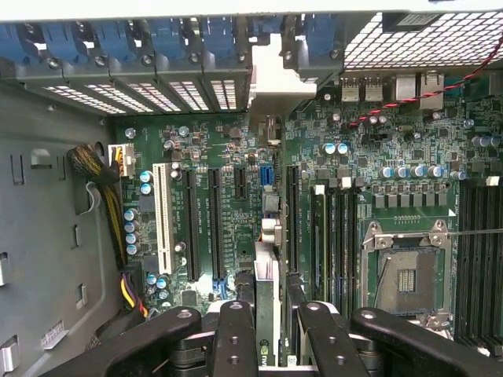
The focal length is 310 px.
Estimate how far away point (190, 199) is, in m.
0.244
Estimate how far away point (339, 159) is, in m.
0.248
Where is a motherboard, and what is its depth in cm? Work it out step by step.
Pixel: (362, 196)
Opposite edges: (126, 226), (461, 212)
Size in the image = sqrt((461 - 126)^2 + (226 - 212)^2) = 335 px
Real size ≈ 27.4 cm
Distance = focal length * real size / size in the image = 310 * 27.4 / 335 = 25.4 cm
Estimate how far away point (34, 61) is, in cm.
12.8
